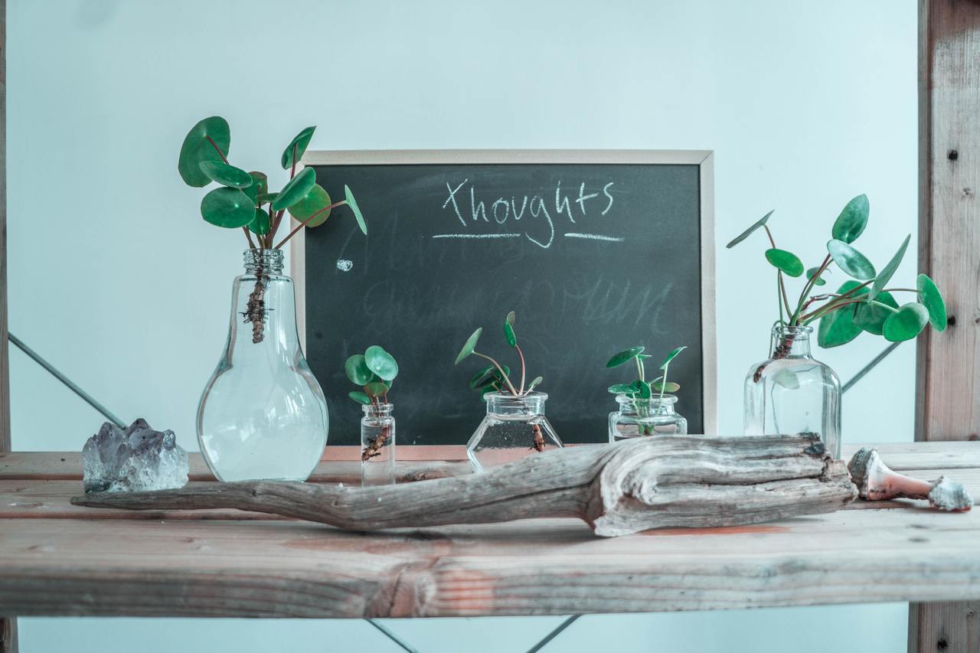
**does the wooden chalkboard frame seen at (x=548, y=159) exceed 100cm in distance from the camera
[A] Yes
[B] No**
[B] No

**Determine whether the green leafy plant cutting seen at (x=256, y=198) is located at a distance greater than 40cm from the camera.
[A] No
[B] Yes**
[B] Yes

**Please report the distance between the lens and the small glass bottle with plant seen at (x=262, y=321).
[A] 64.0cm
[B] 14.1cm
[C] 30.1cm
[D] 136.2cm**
[A] 64.0cm

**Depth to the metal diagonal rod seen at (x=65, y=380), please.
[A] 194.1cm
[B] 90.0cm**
[B] 90.0cm

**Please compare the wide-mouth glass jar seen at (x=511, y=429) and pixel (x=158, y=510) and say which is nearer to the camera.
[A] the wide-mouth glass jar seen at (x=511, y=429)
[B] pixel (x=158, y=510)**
[B] pixel (x=158, y=510)

